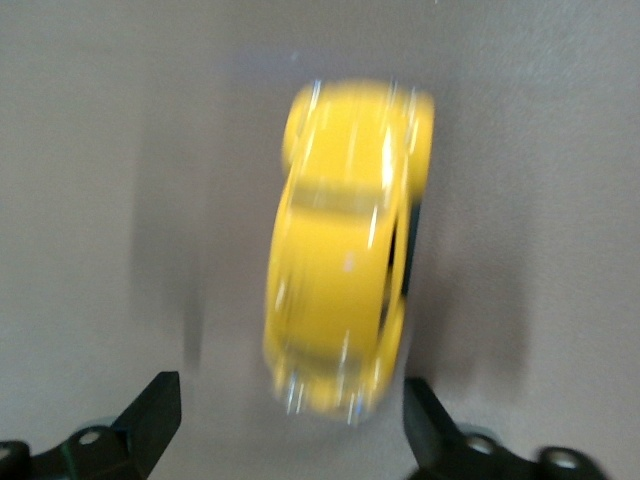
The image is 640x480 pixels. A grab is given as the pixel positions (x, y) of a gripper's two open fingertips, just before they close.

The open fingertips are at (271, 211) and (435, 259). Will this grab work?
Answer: Yes

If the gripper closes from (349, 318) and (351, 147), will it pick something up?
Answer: No

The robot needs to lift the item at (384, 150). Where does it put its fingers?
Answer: [[260, 247], [440, 262]]

